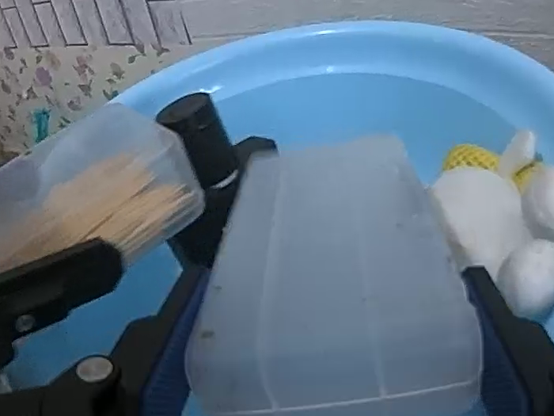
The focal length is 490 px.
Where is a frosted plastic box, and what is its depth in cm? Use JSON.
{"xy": [339, 318], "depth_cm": 9.4}
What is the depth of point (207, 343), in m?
0.092
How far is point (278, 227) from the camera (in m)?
0.130
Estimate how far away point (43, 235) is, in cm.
12.9
